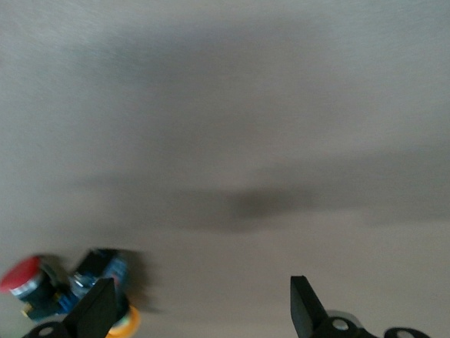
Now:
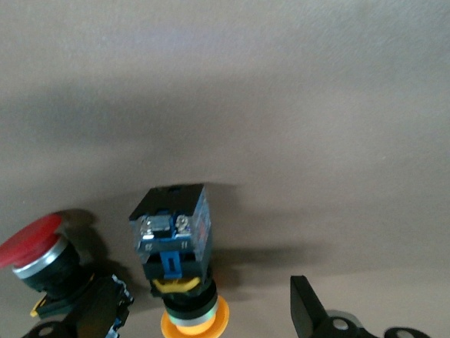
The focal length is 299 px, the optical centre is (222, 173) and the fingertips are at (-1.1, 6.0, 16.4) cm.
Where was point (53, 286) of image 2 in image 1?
[35, 299]
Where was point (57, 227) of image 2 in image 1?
[36, 266]
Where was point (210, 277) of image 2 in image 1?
[125, 298]
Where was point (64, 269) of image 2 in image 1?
[41, 290]
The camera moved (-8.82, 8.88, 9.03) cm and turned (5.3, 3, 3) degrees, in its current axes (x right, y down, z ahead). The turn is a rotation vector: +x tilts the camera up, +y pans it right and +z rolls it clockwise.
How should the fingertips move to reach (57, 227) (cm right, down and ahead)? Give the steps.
Match in image 1: (36, 266)
Lens distortion: small
With the camera's turn undone = (36, 266) rotated by (-5.3, -3, -3) degrees = (12, 312)
Parallax in y = 312 - 227 = 85 px
Pixels from centre = 312 - 173 = 139 px
Depth = (focal length · move down - pixels from centre · move ahead) / parallax = (299 · 8.88 - 139 · 9.03) / 85 = (2655.12 - 1255.17) / 85 = 1399.95 / 85 = 16.5 cm
Right of the camera = (x - centre x) · depth / focal length = (57 - 222) · 16.5 / 299 = -9.1 cm
Down from the camera = (y - centre y) · depth / focal length = (227 - 173) · 16.5 / 299 = 3.0 cm
From the fingertips = (right, down, depth) - fingertips = (-9.1, 3.0, 16.5) - (-1.1, 6.0, 16.4) = (-8.0, -3.0, 0.1) cm
Would closing now pinch that exact spot? no
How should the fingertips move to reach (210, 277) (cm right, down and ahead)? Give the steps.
Match in image 1: (125, 298)
Lens distortion: small
With the camera's turn undone = (125, 298) rotated by (-5.3, -3, -3) degrees = (110, 340)
Parallax in x = 110 - 210 = -100 px
Pixels from centre = 110 - 222 = -112 px
Depth = (focal length · move right - pixels from centre · move ahead) / parallax = (299 · (-8.82) - (-112) · 9.03) / (-100) = (-2637.18 - (-1011.36)) / (-100) = -1625.82 / (-100) = 16.3 cm
Right of the camera = (x - centre x) · depth / focal length = (210 - 222) · 16.3 / 299 = -0.7 cm
Down from the camera = (y - centre y) · depth / focal length = (277 - 173) · 16.3 / 299 = 5.7 cm
From the fingertips = (right, down, depth) - fingertips = (-0.7, 5.7, 16.3) - (-1.1, 6.0, 16.4) = (0.4, -0.3, -0.1) cm
Would closing now pinch that exact spot? yes
